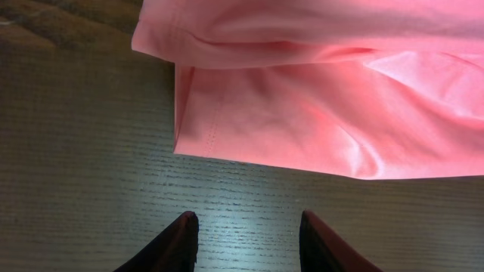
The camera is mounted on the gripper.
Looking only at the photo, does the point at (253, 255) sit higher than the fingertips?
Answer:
no
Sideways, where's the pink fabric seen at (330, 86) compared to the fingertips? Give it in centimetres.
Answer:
5 centimetres to the right
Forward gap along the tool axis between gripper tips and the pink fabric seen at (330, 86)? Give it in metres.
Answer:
0.08 metres
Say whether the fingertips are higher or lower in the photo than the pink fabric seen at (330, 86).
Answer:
lower
